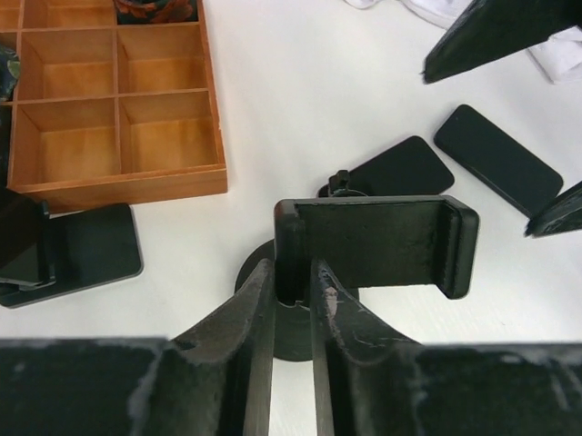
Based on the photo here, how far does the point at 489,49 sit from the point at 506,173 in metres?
0.289

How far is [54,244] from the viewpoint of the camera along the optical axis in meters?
0.339

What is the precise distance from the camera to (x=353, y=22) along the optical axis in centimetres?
49.3

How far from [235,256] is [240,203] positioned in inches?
2.14

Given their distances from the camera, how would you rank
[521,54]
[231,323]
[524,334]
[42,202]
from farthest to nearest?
[521,54], [524,334], [42,202], [231,323]

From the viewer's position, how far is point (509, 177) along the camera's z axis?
42.6 cm

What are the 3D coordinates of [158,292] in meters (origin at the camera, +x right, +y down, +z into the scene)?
(-0.116, 0.065, 0.346)

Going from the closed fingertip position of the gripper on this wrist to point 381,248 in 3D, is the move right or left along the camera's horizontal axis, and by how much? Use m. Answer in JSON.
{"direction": "right", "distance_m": 0.033}

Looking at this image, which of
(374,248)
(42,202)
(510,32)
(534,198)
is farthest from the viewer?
(534,198)

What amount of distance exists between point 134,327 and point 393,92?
37.1cm

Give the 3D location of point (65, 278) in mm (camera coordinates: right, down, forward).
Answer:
(-191, 51, 334)

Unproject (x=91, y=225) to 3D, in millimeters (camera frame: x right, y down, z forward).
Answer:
(-178, 7, 353)

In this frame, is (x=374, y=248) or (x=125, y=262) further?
(x=125, y=262)

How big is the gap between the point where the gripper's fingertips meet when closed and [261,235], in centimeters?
22.9

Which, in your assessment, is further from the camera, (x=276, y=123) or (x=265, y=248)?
(x=276, y=123)

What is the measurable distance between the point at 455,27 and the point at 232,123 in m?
0.280

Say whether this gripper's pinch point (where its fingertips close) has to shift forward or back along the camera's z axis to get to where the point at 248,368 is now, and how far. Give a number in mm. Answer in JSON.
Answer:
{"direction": "back", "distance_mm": 76}

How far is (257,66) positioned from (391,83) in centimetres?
15.8

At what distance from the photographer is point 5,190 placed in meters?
0.285

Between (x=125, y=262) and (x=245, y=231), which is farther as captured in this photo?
(x=245, y=231)

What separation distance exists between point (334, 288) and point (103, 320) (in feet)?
0.947

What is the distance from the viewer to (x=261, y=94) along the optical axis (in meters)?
0.436

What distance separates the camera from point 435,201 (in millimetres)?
146

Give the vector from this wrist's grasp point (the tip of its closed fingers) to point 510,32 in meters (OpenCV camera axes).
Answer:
(0.099, -0.104, 0.027)

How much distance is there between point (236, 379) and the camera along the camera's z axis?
0.199 ft

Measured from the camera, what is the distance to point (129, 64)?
1.395 feet

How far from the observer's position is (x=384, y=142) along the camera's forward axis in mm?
431
